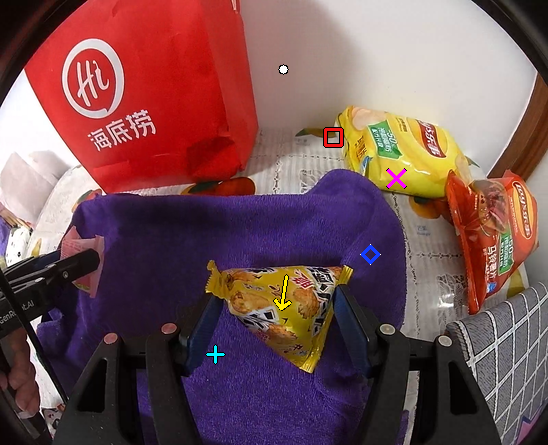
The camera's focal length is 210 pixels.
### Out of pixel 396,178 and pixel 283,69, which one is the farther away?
Pixel 283,69

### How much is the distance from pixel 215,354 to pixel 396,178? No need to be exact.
21 cm

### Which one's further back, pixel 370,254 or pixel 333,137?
Pixel 333,137

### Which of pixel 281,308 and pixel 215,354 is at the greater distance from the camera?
Pixel 215,354

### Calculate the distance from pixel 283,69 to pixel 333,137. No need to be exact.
11 cm

